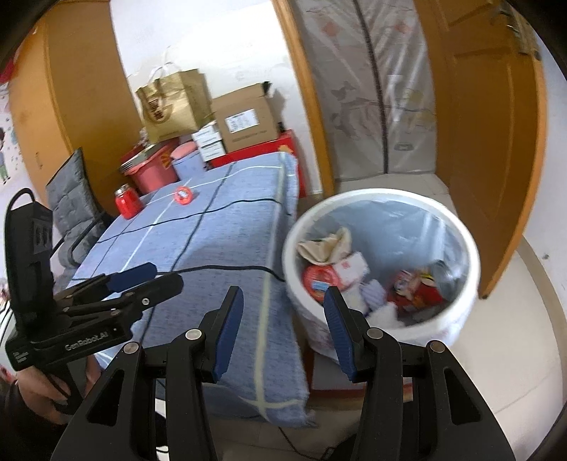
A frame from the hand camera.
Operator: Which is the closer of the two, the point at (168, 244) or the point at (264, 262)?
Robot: the point at (264, 262)
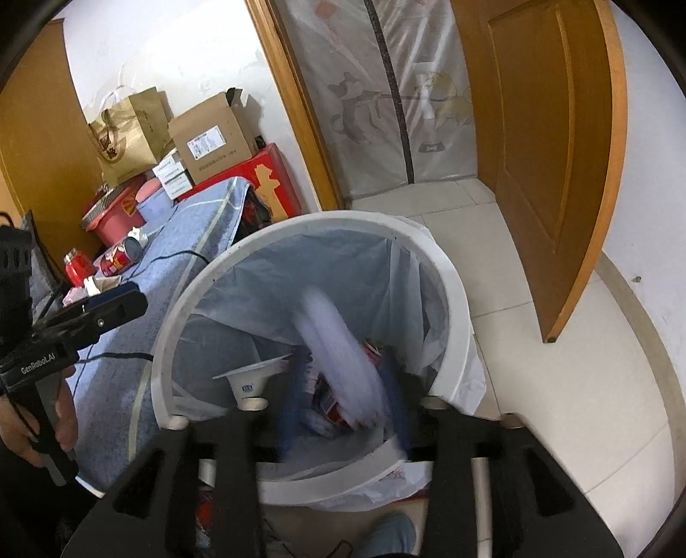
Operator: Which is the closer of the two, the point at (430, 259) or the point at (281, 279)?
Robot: the point at (430, 259)
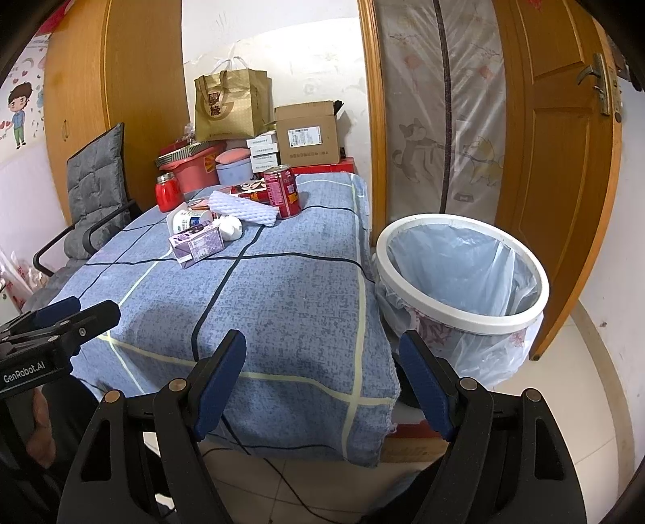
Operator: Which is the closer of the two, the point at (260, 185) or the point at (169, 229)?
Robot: the point at (169, 229)
